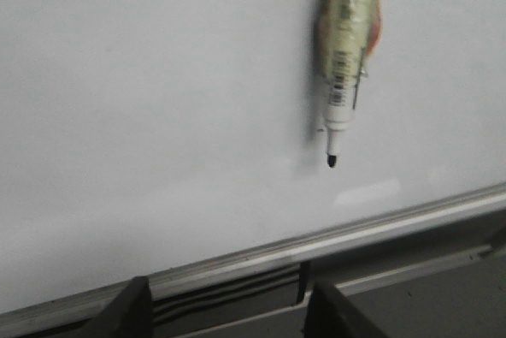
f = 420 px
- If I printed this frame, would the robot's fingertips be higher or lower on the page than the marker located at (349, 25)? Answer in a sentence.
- The robot's fingertips are lower in the frame.
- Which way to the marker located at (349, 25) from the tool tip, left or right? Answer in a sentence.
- The marker located at (349, 25) is positioned to the gripper's right.
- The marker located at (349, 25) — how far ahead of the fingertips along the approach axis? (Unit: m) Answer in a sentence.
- Moving straight along its axis, the tool tip reaches the level of the marker located at (349, 25) after 0.093 m.
